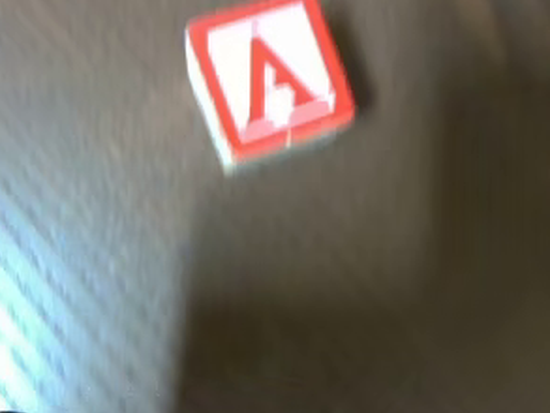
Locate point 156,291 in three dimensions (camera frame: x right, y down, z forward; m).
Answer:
(-0.030, 0.022, 0.156)

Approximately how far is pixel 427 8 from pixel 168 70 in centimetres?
7.2

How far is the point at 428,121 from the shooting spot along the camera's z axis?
0.547ft

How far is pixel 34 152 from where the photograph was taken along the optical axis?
0.505 feet

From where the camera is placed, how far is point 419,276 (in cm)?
16.5

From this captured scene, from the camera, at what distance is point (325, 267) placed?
0.530ft

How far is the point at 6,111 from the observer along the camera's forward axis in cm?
15.4

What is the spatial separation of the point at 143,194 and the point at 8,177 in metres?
0.032

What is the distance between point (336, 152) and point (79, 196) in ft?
0.218

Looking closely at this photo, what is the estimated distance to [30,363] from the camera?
152 mm

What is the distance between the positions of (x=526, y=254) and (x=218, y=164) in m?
0.090

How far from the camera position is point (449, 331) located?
0.165 m

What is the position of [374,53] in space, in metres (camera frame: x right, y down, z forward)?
(0.027, -0.041, 0.165)

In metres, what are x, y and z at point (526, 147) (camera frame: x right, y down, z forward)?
(0.072, -0.017, 0.170)

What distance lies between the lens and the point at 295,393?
159mm

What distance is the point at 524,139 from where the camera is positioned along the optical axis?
17.0 centimetres

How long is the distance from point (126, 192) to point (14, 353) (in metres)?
0.048

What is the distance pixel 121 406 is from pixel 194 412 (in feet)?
0.060
